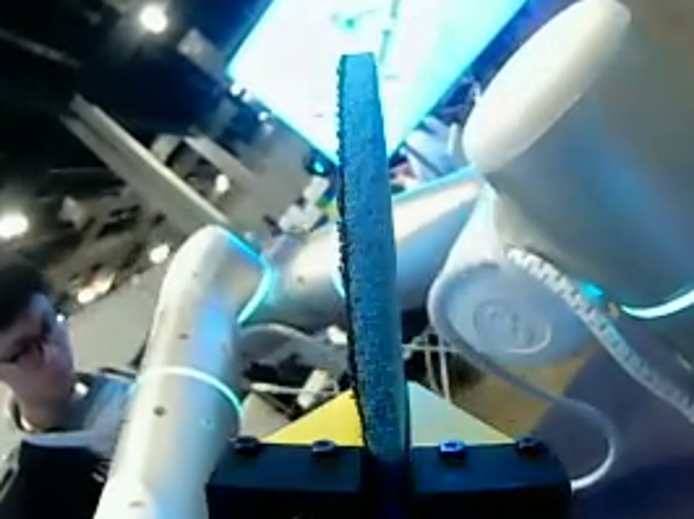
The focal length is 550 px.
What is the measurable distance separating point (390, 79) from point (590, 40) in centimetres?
161.9

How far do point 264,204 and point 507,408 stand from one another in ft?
15.268

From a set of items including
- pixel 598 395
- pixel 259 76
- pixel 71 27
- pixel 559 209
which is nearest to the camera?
pixel 559 209

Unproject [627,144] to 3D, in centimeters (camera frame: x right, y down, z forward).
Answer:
(9.8, -3.8, 17.2)

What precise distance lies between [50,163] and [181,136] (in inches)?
68.29

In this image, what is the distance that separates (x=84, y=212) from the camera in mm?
6459

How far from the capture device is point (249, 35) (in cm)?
172.5

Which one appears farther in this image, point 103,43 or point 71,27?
point 103,43

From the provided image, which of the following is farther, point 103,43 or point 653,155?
point 103,43

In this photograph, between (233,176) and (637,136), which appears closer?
(637,136)

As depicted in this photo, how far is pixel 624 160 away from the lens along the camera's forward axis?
0.570ft

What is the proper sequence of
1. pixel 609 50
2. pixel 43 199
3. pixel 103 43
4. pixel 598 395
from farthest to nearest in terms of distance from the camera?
pixel 43 199 → pixel 103 43 → pixel 598 395 → pixel 609 50

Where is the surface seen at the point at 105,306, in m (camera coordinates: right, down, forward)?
(-2.552, 0.553, 5.432)

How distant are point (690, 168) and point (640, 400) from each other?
69.3cm

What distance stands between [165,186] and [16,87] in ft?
6.791

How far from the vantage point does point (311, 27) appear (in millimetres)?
1678

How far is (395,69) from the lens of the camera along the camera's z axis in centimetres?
168.9

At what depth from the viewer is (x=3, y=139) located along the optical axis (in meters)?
5.175

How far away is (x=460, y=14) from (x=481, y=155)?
1565 millimetres

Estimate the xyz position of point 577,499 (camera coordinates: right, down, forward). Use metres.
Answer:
(0.333, 0.371, 0.718)

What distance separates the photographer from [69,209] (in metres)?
6.392

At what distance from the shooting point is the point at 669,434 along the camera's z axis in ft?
2.096

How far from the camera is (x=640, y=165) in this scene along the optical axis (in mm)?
174
